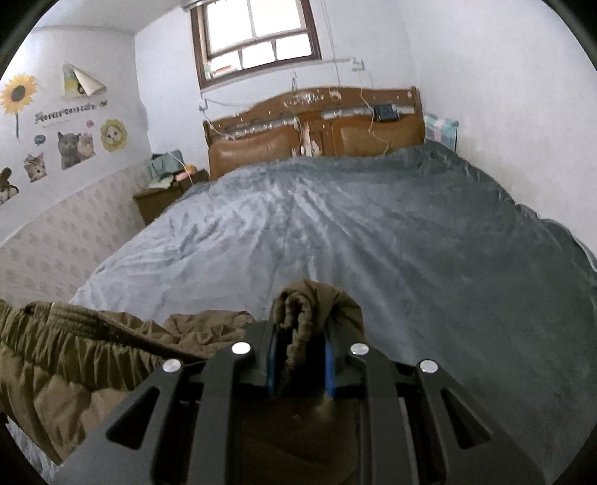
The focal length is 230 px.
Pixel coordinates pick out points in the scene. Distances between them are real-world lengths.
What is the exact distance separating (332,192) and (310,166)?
1.311 ft

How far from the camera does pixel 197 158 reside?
1874mm

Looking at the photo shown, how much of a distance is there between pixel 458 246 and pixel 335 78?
1.604 metres

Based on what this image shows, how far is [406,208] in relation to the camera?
0.726m

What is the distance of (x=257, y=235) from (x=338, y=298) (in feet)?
2.208

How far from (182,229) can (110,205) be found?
1.198 m

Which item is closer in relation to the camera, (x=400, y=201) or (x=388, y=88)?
(x=400, y=201)

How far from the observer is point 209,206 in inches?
44.42

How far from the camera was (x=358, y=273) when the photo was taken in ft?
1.666

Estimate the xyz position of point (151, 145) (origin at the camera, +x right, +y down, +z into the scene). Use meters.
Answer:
(-1.526, -1.058, 1.841)

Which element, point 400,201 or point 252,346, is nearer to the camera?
point 252,346

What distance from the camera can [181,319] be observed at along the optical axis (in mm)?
400

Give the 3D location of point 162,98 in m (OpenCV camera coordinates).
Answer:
(-1.331, -1.452, 1.591)

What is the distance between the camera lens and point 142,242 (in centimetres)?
86.9

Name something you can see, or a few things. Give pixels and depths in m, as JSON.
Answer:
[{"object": "patterned pillow", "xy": [442, 129], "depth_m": 1.076}, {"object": "brown wooden headboard", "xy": [317, 127], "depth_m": 1.545}]

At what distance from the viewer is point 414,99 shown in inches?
52.18

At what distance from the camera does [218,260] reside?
2.159 ft

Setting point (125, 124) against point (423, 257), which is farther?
point (125, 124)
